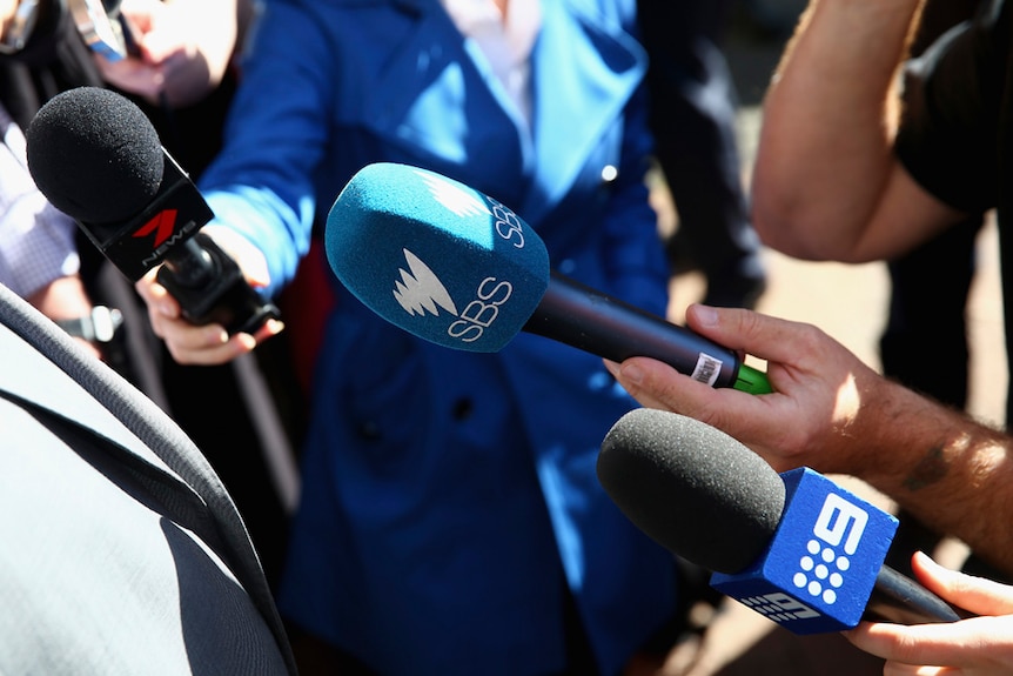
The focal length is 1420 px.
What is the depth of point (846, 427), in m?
0.851
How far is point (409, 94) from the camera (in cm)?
97.4
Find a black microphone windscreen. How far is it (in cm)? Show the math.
Pixel: (691, 488)
Endpoints: (609, 434), (771, 537)
Apparent span = √((771 − 609)² + (537 − 434)²) = 192 px
Real span ≈ 9.3 cm
Depth = focal length × real span / apparent span = 1420 × 9.3 / 192 = 68.8 cm
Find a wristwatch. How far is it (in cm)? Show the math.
Pixel: (94, 325)
Endpoints: (58, 326), (122, 321)
Apparent span = √((122 − 58)² + (326 − 321)²) = 64 px
Real span ≈ 4.2 cm
Depth = focal length × real span / apparent span = 1420 × 4.2 / 64 = 93.2 cm
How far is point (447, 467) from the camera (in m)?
1.068
